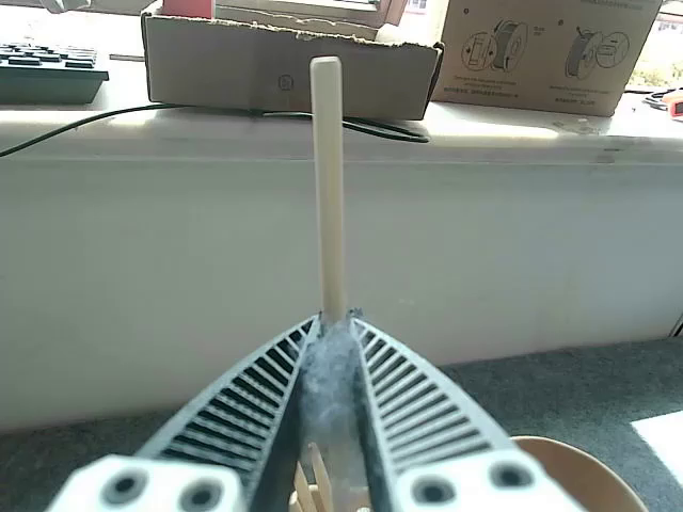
| nearer of the spot at <657, 346> and the spot at <248, 456> | spot at <248, 456> |
| the spot at <486, 212> camera depth (centimeters) | 44 |
| camera depth of the spot at <301, 216> (centimeters) | 38 |
| measured depth of the spot at <152, 149> (centimeters) | 30 |
| further back: the spot at <477, 395> or the spot at <280, 207> | spot at <477, 395> |
